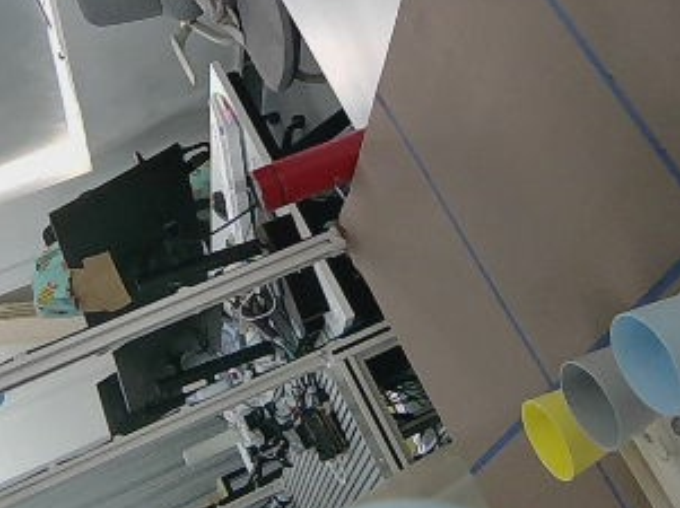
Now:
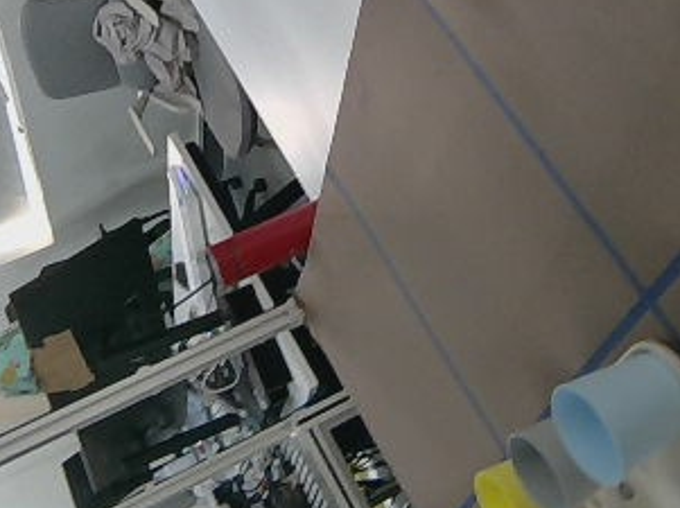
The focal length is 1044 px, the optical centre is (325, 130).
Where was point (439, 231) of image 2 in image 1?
[494, 158]
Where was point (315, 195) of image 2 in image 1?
[362, 123]
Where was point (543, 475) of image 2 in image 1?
[597, 403]
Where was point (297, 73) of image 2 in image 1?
[348, 1]
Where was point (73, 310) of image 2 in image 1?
[112, 233]
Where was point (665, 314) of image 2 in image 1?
out of view
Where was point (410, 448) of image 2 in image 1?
[450, 377]
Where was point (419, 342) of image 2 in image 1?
[466, 271]
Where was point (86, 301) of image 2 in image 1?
[125, 225]
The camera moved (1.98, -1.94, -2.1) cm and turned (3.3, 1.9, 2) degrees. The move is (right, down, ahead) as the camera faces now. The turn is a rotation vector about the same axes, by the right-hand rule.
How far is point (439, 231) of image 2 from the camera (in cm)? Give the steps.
In image 1: (494, 158)
Lens distortion: small
Corrected for the turn = (494, 158) rotated by (-3.3, -1.9, -2) degrees = (461, 213)
Shift in x = 461 - 439 = 22 px
Pixels from centre = 461 - 325 = 136 px
Depth = (focal length * move right - pixels from centre * move ahead) / shift = (1044 * 1.98 - 136 * (-2.1)) / 22 = (2067.12 - (-285.6)) / 22 = 2352.72 / 22 = 106.9 cm
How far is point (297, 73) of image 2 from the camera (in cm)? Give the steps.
In image 1: (348, 1)
Lens distortion: small
Corrected for the turn = (348, 1) rotated by (-3.3, -1.9, -2) degrees = (310, 62)
Shift in x = 310 - 297 = 13 px
Pixels from centre = 310 - 325 = -15 px
Depth = (focal length * move right - pixels from centre * move ahead) / shift = (1044 * 1.98 - (-15) * (-2.1)) / 13 = (2067.12 - 31.5) / 13 = 2035.62 / 13 = 156.6 cm
